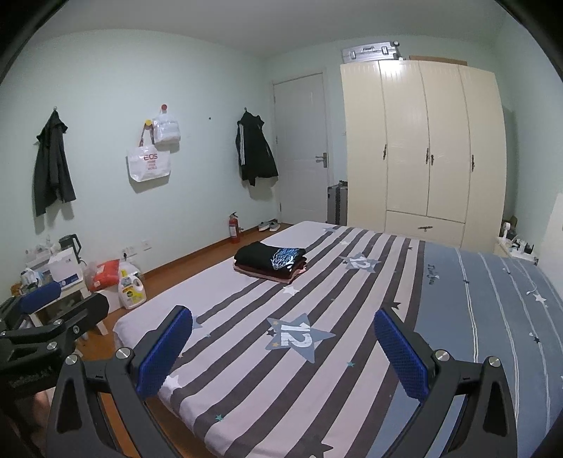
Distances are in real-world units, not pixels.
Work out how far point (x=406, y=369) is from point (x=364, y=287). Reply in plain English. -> Between point (x=406, y=369) and point (x=364, y=287), the distance is 79 cm.
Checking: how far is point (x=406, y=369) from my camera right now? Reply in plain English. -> Point (x=406, y=369) lies at roughly 7 cm from the camera.
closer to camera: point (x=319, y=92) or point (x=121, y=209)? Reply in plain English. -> Weighing point (x=319, y=92) against point (x=121, y=209) for camera distance, the nearer is point (x=121, y=209).
